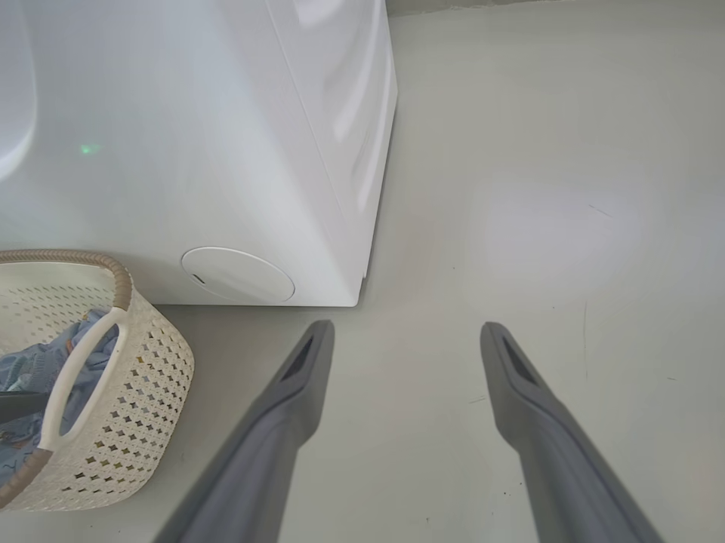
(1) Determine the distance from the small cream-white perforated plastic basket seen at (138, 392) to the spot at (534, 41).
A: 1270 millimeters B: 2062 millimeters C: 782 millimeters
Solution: C
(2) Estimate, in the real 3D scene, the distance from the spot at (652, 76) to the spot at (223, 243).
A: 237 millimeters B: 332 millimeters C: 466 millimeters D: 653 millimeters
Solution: D
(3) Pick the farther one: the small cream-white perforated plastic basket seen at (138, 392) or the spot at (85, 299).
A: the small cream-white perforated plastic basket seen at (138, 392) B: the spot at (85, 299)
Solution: B
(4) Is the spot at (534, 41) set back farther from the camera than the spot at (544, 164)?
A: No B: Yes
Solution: B
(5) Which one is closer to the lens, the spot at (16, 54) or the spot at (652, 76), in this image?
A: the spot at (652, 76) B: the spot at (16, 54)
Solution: B
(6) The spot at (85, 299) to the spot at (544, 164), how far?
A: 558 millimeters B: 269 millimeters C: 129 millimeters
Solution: A
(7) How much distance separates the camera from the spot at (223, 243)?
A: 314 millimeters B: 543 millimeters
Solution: A
